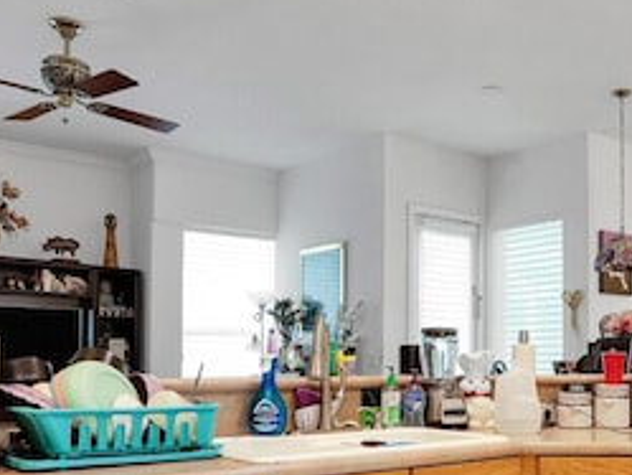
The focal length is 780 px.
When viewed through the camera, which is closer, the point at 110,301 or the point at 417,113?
the point at 417,113

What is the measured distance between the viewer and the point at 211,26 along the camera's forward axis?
4654 millimetres

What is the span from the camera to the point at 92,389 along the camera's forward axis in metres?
1.85

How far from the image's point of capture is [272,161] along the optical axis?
736 centimetres

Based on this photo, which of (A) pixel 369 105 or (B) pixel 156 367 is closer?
(A) pixel 369 105

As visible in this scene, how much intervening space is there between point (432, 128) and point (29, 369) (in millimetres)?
4636

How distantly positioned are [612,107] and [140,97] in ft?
10.7

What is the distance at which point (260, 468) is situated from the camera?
1726mm

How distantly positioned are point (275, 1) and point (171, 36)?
804 millimetres

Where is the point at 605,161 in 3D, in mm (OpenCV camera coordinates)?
(2311, -631, 6053)

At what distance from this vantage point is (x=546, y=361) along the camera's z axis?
6501 millimetres

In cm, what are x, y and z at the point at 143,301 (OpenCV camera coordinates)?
(-138, 57, 709)

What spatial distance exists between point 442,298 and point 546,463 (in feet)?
14.7

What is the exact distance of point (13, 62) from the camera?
17.5 feet

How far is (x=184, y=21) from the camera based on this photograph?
461 cm

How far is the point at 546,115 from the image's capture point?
5684mm

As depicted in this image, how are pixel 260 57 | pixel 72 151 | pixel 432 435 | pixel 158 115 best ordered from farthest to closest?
pixel 72 151 > pixel 158 115 > pixel 260 57 > pixel 432 435

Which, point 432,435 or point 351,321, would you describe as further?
point 351,321

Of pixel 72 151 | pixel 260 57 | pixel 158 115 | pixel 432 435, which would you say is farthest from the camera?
pixel 72 151

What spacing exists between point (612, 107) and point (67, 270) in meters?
4.50

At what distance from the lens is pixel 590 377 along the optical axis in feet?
8.50

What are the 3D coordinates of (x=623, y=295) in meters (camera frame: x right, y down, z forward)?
(2.47, 0.45, 5.97)

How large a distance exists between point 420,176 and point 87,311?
2.93 m
